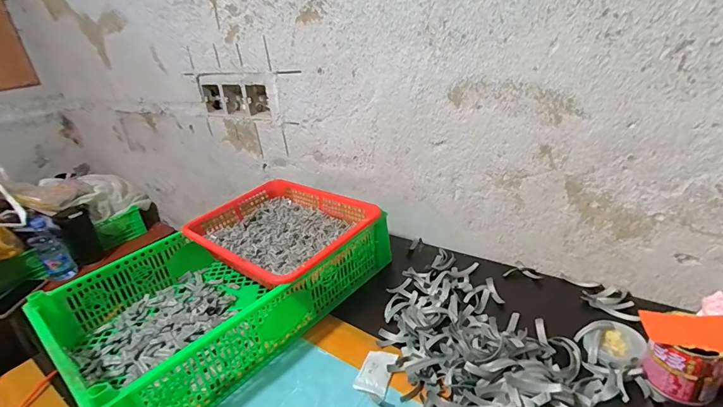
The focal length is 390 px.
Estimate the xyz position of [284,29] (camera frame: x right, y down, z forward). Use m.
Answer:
(-0.149, -0.335, 0.755)

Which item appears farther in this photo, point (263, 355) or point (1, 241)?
point (1, 241)

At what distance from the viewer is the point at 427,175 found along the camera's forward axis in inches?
27.49

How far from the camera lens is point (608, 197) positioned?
537 mm

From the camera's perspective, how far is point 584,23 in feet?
1.55

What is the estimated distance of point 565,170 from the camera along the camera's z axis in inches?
21.86

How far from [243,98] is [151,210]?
775mm

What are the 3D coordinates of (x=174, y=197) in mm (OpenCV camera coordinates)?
(-659, -21, 1382)

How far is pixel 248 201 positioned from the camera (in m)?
0.79

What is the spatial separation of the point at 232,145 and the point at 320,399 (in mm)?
718

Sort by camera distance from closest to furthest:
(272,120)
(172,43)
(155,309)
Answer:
(155,309) < (272,120) < (172,43)

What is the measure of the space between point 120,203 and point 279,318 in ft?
3.59

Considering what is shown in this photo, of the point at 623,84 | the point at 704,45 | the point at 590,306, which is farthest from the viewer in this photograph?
the point at 590,306

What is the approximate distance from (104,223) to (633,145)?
1.45 metres

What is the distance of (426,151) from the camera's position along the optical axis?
682mm

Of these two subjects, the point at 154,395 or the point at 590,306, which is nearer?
the point at 154,395

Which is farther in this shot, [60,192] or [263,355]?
[60,192]

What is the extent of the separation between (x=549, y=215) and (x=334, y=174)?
16.93 inches

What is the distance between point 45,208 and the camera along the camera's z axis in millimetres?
1173

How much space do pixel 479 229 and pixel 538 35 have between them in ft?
1.03

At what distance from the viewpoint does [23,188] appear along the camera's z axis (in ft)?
3.76

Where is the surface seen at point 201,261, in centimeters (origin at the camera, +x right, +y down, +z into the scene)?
(-29.3, 10.7, 72.1)

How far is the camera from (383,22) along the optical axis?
0.63 meters
